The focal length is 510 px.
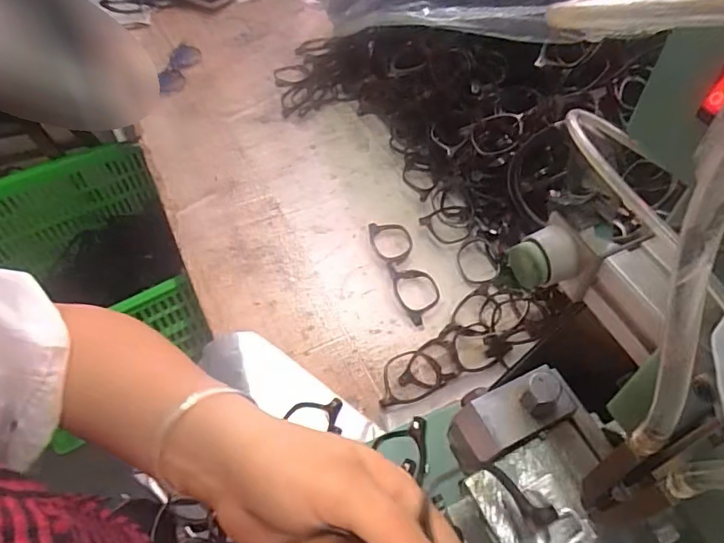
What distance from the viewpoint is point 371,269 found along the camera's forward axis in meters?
0.632

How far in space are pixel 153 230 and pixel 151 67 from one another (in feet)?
2.536

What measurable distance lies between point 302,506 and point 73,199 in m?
1.514

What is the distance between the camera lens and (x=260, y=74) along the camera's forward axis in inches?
35.22

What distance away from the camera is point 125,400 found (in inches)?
12.35

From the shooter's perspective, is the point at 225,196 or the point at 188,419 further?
the point at 225,196

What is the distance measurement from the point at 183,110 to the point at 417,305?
20.59 inches

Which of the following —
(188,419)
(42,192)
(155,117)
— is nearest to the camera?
(188,419)

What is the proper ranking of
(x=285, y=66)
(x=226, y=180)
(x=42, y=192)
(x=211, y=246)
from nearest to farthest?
(x=211, y=246) < (x=226, y=180) < (x=285, y=66) < (x=42, y=192)

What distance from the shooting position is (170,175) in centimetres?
72.9

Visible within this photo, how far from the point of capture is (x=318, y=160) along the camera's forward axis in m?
0.764

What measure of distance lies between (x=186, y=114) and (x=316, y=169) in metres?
0.250

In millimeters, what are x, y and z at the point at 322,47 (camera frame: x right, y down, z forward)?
(-70, -409, 945)

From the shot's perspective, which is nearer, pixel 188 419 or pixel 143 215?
pixel 188 419

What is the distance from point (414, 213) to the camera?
0.695m

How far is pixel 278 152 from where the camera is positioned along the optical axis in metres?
0.770

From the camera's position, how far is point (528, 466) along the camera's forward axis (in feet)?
0.927

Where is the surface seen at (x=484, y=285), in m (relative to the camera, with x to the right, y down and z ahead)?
(0.147, 0.016, 0.601)

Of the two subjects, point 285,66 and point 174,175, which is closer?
point 174,175

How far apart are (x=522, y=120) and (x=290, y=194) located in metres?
0.322

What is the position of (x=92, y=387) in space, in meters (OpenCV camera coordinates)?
(-0.170, 0.074, 0.340)

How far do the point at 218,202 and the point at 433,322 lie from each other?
33.4 centimetres

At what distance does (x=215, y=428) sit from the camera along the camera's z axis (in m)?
0.261
